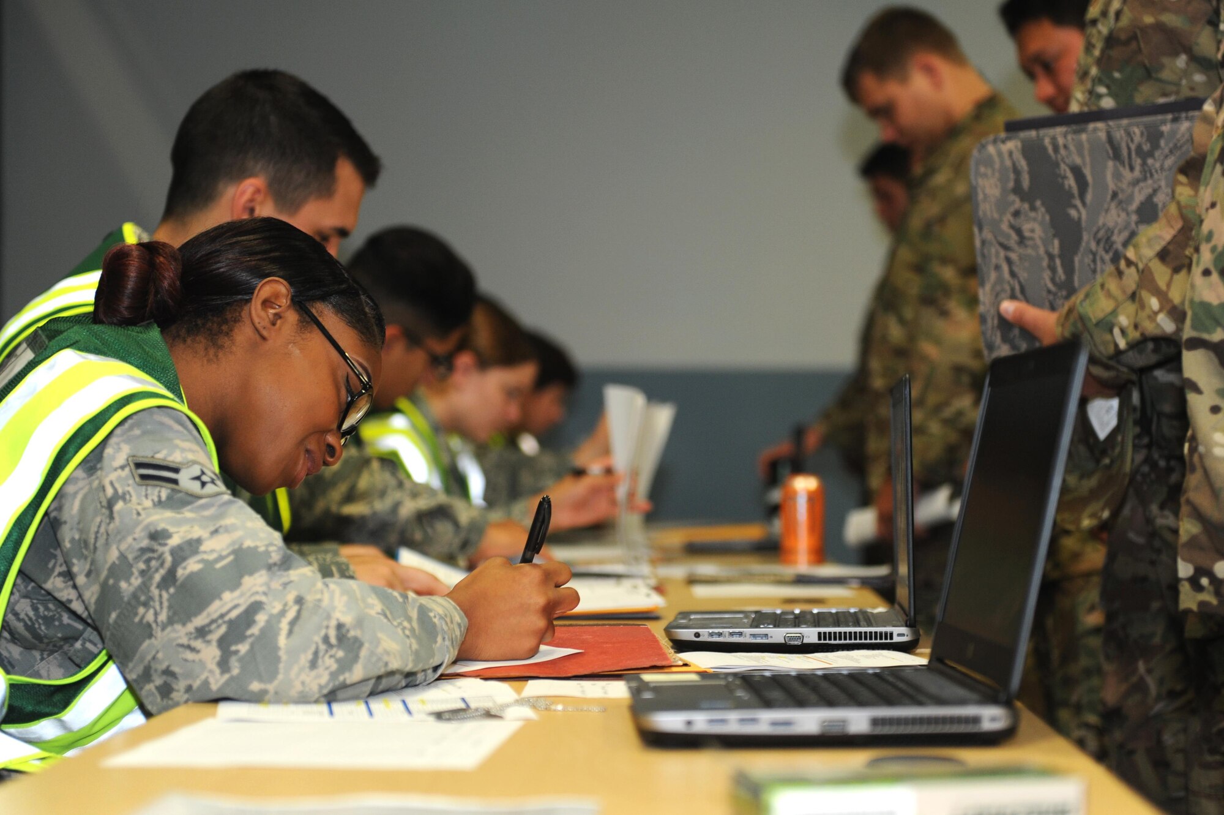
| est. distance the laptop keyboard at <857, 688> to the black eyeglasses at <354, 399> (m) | 0.49 |
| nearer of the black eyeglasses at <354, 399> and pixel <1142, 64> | black eyeglasses at <354, 399> |
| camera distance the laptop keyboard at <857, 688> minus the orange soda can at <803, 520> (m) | -1.27 |
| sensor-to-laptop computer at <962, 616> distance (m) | 1.17 |
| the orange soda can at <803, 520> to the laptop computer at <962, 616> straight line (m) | 1.20 |
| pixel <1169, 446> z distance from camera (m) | 1.64 |
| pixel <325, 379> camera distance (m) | 1.32 |
